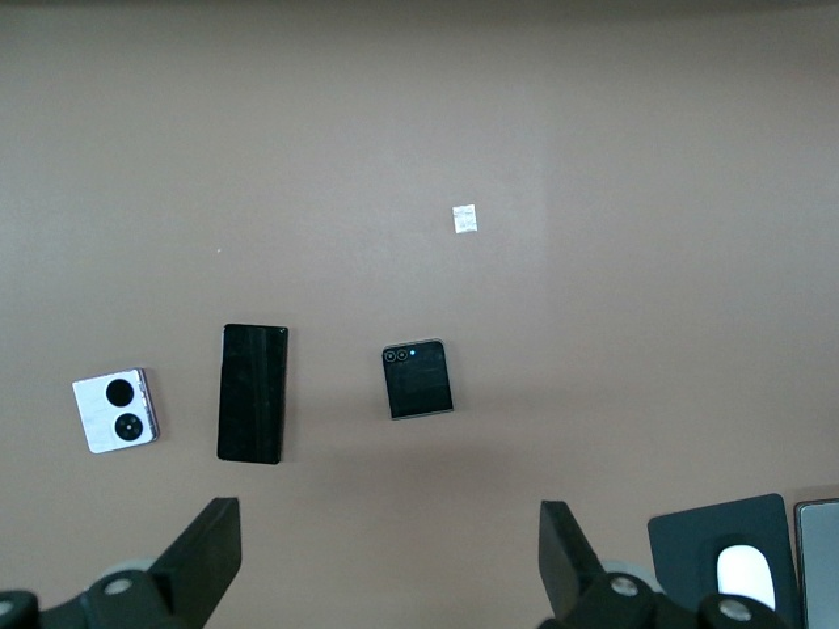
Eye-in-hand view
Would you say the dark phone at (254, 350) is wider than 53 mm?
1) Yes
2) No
1)
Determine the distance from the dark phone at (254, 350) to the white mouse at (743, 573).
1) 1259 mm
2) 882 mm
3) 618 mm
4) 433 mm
3)
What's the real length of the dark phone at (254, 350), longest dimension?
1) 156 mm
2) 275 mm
1)
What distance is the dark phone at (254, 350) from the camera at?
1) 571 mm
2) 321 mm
1)
